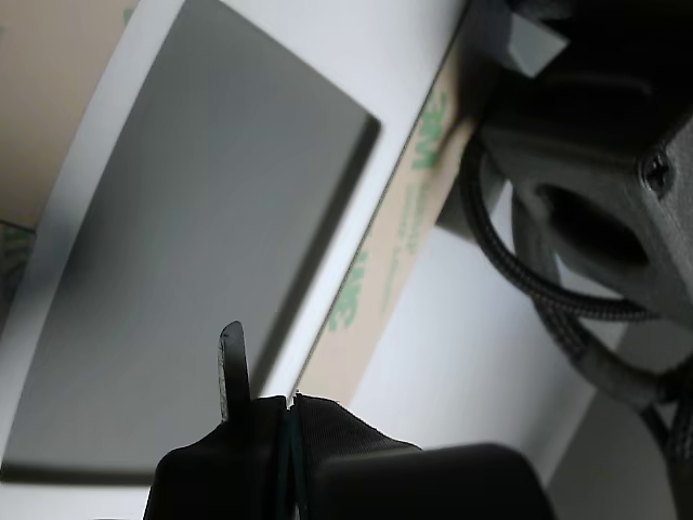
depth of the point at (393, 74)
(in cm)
Around 19.1cm.
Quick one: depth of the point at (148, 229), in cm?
Around 14.8cm.
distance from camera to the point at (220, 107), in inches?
Around 5.9in.
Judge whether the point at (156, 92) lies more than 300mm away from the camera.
No.
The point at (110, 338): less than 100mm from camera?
No.
